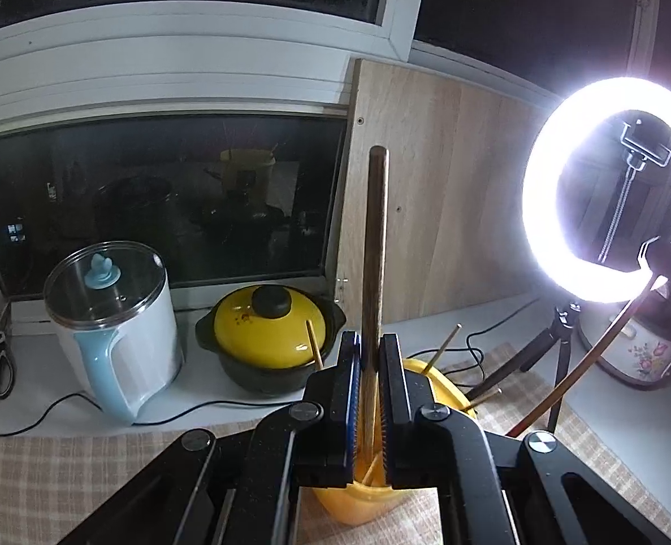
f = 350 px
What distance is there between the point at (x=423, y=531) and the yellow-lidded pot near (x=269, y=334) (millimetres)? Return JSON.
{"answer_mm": 291}
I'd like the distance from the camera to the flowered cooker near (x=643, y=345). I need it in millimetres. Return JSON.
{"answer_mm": 436}
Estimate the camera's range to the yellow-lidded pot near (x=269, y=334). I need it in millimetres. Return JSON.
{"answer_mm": 404}
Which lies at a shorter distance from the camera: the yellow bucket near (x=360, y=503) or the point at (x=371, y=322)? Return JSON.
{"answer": "point at (x=371, y=322)"}
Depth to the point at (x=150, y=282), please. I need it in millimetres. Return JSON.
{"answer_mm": 364}
